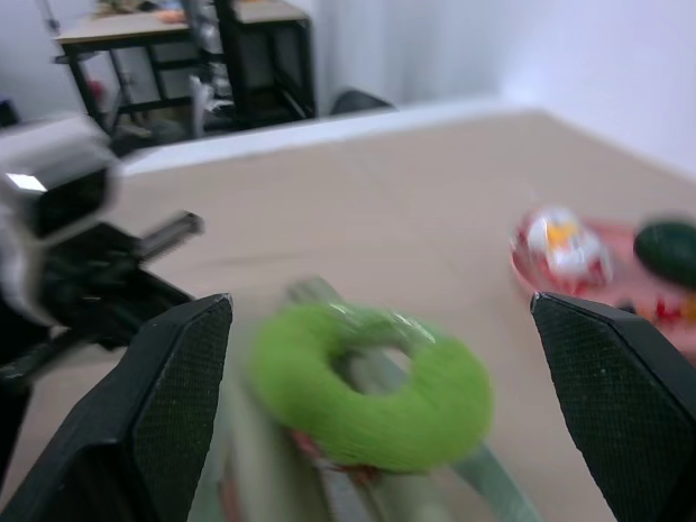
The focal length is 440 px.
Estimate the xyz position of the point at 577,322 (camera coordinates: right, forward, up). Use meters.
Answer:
(0.044, 0.085, -0.012)

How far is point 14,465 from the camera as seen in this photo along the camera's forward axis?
288mm

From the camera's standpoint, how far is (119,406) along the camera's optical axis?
0.060 m

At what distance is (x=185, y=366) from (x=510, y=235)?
456mm

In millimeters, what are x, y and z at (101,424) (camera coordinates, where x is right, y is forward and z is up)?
(-32, 57, -22)

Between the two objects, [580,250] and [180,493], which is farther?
[580,250]

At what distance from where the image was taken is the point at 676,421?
0.200 feet

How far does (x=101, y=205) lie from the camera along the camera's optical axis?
0.642 feet

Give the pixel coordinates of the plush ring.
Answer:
[368,385]

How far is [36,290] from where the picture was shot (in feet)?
0.637

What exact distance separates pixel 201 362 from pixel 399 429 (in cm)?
7.2

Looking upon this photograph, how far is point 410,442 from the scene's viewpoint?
130mm

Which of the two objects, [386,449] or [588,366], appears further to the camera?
[386,449]

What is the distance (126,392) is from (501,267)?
411mm

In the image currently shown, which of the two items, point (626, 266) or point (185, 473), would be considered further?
point (626, 266)

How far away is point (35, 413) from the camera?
0.317 metres

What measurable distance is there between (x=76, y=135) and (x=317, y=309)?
12.3 centimetres

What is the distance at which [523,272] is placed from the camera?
39.9 centimetres
